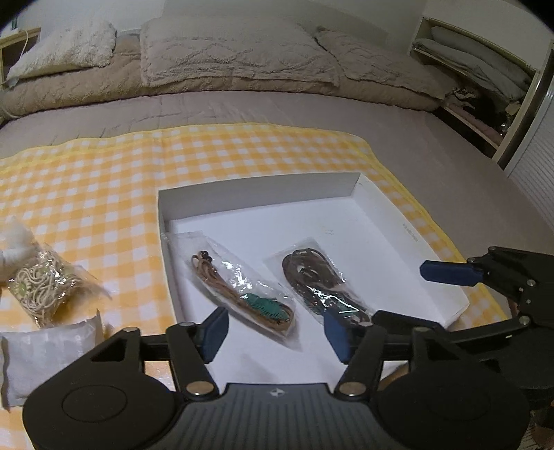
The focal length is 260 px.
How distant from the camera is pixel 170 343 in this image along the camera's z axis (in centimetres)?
8.4

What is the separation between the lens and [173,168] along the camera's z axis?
0.388 metres

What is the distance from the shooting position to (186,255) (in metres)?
0.281

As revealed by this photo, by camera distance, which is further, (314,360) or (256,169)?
(256,169)

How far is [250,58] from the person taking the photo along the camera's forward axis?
0.670 metres

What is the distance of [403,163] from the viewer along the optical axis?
0.599 m

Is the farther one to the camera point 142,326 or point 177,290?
point 177,290

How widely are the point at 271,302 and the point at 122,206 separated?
0.255 metres

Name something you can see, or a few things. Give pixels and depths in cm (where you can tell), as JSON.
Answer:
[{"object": "white packet", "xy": [45, 357]}, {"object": "teal leaf charm", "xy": [266, 307], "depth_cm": 23.8}, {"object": "yellow checked cloth", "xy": [104, 180], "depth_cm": 34.1}, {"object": "shallow white box", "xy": [398, 248], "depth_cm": 36.3}, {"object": "dark brown cord", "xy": [319, 280]}]

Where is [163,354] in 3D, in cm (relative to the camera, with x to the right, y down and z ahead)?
(-4.6, 4.1, 9.2)

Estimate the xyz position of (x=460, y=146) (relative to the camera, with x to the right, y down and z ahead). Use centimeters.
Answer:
(83.5, -48.7, 88.4)

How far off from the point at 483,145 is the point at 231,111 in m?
1.275

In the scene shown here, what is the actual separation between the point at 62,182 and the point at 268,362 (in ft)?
1.404

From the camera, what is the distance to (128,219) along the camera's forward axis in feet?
1.001

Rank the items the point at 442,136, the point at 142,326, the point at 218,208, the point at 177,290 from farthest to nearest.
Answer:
the point at 442,136 > the point at 218,208 > the point at 177,290 > the point at 142,326

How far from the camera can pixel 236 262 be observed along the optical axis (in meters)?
0.277

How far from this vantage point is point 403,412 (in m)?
0.047

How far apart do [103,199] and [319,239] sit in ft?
1.068
